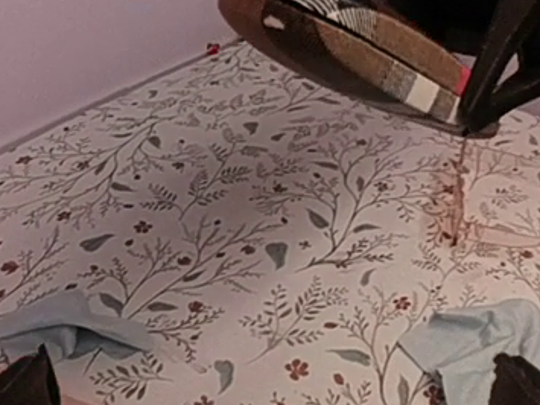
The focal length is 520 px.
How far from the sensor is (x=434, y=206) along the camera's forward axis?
502mm

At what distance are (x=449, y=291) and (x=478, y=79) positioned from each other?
0.256 metres

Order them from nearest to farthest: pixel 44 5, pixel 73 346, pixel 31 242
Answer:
pixel 73 346 → pixel 31 242 → pixel 44 5

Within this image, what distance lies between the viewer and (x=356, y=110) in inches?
26.31

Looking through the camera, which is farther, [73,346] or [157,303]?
[157,303]

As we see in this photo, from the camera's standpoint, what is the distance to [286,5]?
0.145 meters

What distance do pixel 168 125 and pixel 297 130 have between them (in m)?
0.158

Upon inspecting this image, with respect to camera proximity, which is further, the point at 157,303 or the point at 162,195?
the point at 162,195

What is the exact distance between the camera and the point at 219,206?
0.494 meters

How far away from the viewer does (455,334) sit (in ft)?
1.202

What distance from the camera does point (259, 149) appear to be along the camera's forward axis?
0.581 metres

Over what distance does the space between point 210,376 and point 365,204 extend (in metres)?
0.241

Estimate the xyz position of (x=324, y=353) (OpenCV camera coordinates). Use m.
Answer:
(0.039, 0.108, 0.360)

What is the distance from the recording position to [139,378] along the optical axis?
1.102 feet

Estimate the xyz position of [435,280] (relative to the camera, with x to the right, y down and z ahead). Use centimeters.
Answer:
(13.8, 6.8, 41.8)

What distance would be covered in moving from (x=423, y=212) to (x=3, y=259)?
394mm

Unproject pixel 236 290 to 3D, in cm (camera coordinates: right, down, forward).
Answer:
(-2.6, 6.9, 40.7)

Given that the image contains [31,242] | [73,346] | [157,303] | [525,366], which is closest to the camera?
[525,366]

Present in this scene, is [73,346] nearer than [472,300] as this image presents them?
Yes

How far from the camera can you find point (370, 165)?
561 mm

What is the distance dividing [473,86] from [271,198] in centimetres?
32.8

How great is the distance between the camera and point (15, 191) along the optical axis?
498 millimetres

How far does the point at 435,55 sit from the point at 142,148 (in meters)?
0.453
